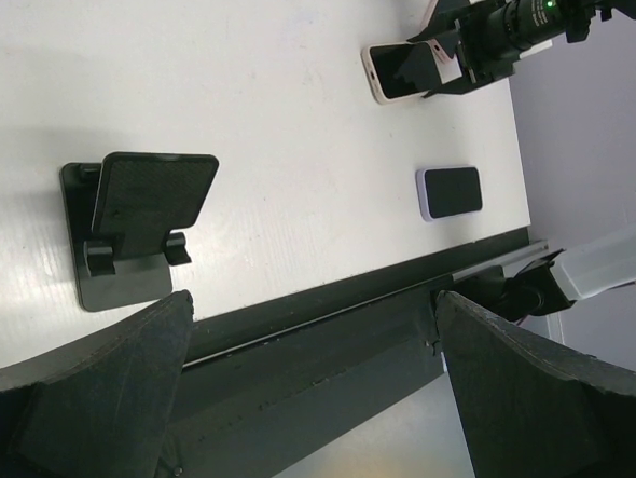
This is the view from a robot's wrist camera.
- Tell me the distance from the viewpoint to the spot at (119, 399).
- 9cm
- In this picture, how far from the camera is the spot at (128, 95)?
- 35cm
- Compute the depth of the spot at (582, 79) in camera coordinates.
- 76cm
- Camera distance of the spot at (204, 212)?
- 39cm
- Of the spot at (1, 179) and the spot at (190, 121), which has the smaller depth?
- the spot at (1, 179)
- Compute the depth of the spot at (330, 65) in camera coordinates.
- 51cm
- Based on this photo, what's the distance between the spot at (204, 212) and the spot at (119, 399)?
- 31cm
